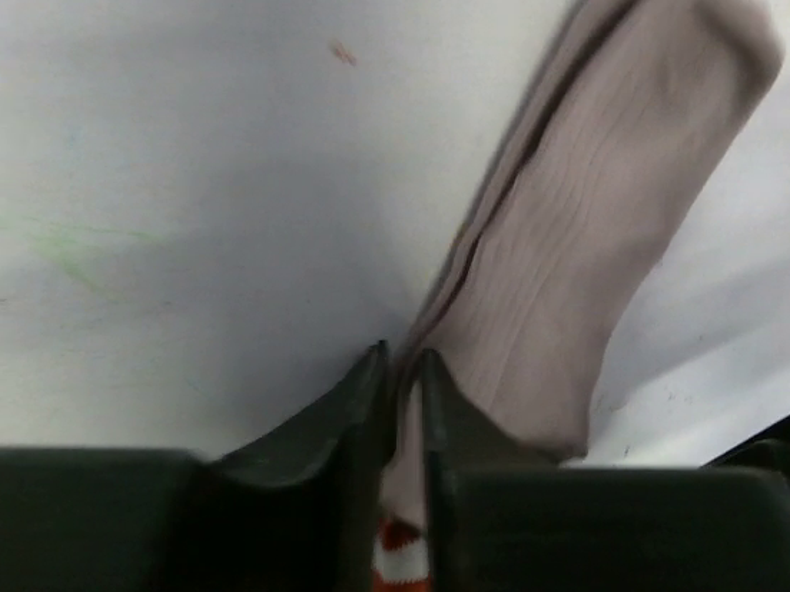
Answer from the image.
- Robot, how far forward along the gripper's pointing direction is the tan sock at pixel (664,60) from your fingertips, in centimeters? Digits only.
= 7
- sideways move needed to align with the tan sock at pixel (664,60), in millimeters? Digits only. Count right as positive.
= 73
